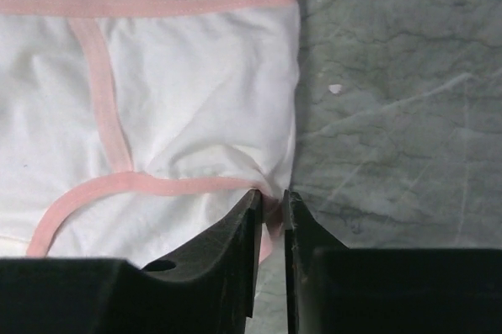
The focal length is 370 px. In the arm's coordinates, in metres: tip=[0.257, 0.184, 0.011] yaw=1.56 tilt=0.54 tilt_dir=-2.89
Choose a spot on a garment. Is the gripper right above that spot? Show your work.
Garment: pixel (111, 76)
Where the gripper would land: (274, 198)
Gap right in the image: about -0.064 m
Gap up in the image: about 0.049 m
Image right, in the arm's axes = (cos(yaw), sin(yaw)) = (cos(1.56), sin(1.56)) = (0.011, 1.000)
Image up, in the arm's axes = (-sin(yaw), cos(yaw)) = (-1.000, 0.011)
Move = gap right * image right + gap up * image up = -0.064 * (0.011, 1.000) + 0.049 * (-1.000, 0.011) = (-0.050, -0.063) m
Target = tip + move = (0.257, 0.184) + (-0.050, -0.063) = (0.207, 0.121) m
Length of the move = sqrt((-0.050)^2 + (-0.063)^2) = 0.080 m
Lined up (within 0.02 m)? 0.080 >= 0.02, so no
